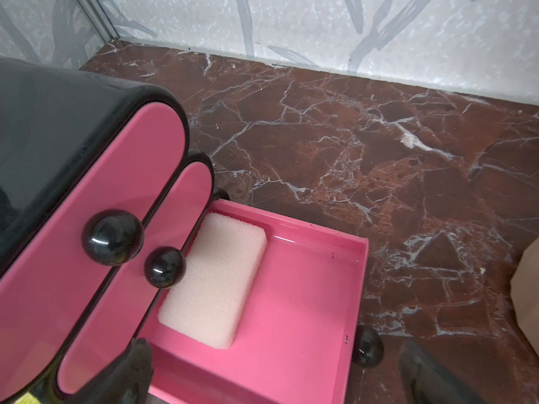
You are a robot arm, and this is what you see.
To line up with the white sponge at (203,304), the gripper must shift left.
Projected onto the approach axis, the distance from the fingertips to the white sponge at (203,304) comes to 11 centimetres.
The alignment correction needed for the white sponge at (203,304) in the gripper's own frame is 7 centimetres left and 9 centimetres down.
